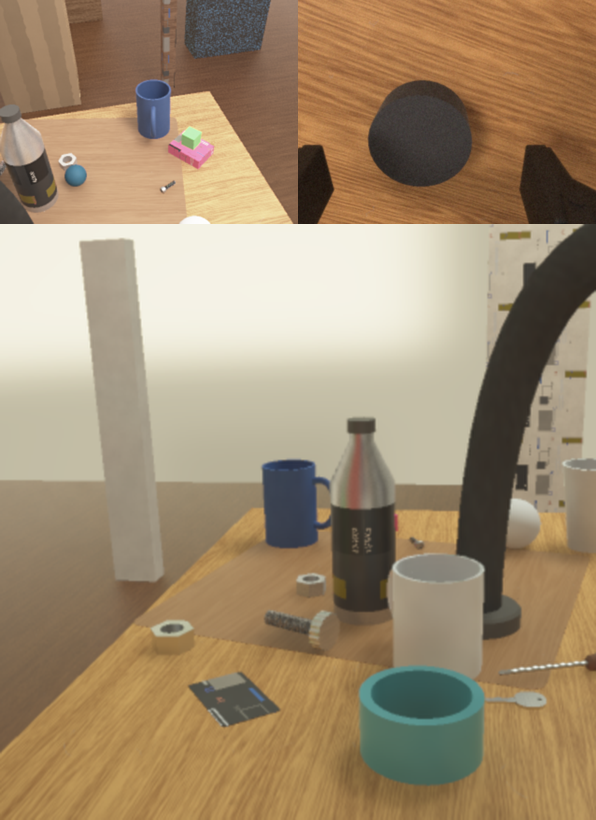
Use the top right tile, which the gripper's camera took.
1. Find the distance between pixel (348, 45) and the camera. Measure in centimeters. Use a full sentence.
Relative to the camera, pixel (348, 45) sits at a depth of 13.5 cm.
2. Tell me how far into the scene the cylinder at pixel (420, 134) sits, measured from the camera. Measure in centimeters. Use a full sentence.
The camera is separated from the cylinder at pixel (420, 134) by 13.0 cm.
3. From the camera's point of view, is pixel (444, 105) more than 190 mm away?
No.
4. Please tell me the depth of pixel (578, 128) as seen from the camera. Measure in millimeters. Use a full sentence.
The depth of pixel (578, 128) is 155 mm.
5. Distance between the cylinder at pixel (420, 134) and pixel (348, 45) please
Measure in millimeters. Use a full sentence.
The straight-line distance between the cylinder at pixel (420, 134) and pixel (348, 45) is 56 mm.
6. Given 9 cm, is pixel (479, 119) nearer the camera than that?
No.
